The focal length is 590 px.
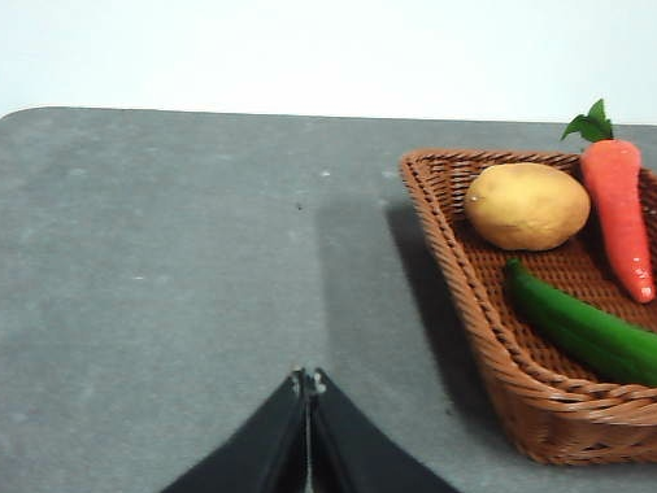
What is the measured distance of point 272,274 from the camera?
40.2cm

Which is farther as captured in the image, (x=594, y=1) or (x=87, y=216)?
(x=594, y=1)

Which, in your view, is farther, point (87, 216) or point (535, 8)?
point (535, 8)

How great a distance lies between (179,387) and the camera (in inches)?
11.78

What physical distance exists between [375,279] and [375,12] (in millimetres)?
405

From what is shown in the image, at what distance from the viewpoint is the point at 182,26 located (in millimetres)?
676

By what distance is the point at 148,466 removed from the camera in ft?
0.836

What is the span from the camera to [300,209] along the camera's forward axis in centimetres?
49.6

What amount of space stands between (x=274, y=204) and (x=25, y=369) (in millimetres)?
250

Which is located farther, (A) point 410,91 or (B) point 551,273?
(A) point 410,91

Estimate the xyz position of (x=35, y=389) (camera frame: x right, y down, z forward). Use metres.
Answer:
(-0.147, 0.072, 0.290)

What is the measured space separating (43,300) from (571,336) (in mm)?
308

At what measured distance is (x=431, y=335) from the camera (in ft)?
1.162

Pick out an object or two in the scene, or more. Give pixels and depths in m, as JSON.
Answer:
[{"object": "brown wicker basket", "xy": [494, 348], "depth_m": 0.258}, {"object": "yellow-brown potato", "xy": [529, 205], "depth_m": 0.393}, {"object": "green pepper", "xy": [597, 334], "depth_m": 0.309}, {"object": "red-orange carrot", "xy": [619, 212], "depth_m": 0.411}]

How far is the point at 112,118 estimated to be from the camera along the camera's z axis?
2.261 feet

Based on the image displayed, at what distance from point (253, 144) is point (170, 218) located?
0.198m

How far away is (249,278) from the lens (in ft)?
1.303

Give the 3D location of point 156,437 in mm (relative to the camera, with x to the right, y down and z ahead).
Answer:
(-80, 89, 269)
